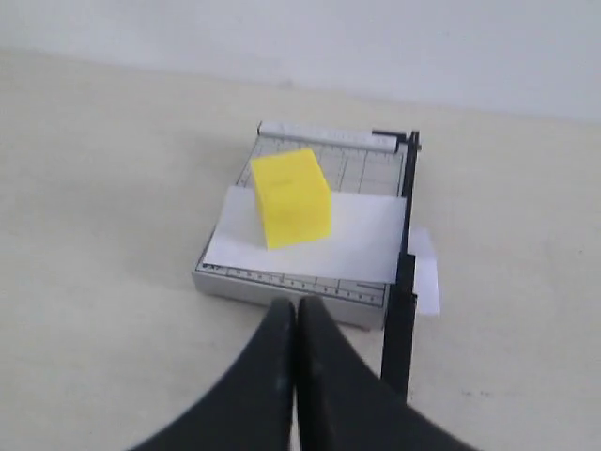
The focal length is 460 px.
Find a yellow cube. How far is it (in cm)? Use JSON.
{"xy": [293, 194], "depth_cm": 40.0}
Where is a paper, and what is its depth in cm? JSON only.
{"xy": [420, 246], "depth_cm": 47.8}
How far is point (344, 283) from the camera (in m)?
0.408
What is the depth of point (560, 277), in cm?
44.7
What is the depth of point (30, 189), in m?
0.561
